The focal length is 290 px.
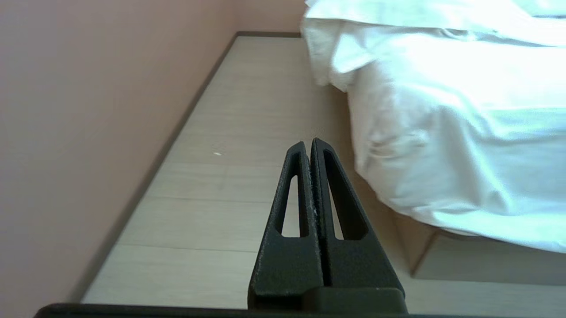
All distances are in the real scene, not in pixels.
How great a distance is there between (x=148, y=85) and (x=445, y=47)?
926 millimetres

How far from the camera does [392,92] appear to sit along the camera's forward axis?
493 millimetres

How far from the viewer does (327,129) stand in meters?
1.328

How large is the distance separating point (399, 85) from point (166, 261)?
750mm

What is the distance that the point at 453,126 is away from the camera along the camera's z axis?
1.464 feet

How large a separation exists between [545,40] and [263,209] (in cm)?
81.3

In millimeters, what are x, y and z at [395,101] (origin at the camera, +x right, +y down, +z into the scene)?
(191, -102, 483)

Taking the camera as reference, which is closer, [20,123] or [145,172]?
[20,123]

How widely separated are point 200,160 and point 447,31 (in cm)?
91.9

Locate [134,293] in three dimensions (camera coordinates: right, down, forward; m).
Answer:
(-0.388, 0.343, 0.746)

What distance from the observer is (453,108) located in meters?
0.438

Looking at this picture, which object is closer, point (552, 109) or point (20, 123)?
point (552, 109)

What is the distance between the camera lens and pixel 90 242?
0.758m

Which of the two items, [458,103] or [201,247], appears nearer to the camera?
[458,103]

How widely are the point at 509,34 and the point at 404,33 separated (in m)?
0.194

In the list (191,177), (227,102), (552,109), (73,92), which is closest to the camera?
(552,109)

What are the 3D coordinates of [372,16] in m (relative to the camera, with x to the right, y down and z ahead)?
(0.197, -0.318, 0.621)

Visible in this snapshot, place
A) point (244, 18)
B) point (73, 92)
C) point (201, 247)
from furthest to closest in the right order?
point (244, 18) → point (201, 247) → point (73, 92)

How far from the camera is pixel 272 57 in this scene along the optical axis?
1984mm

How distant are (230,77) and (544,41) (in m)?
1.477

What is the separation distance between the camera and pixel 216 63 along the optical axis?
5.970ft

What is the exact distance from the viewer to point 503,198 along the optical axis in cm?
50.7

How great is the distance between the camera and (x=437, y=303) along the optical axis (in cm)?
73.2
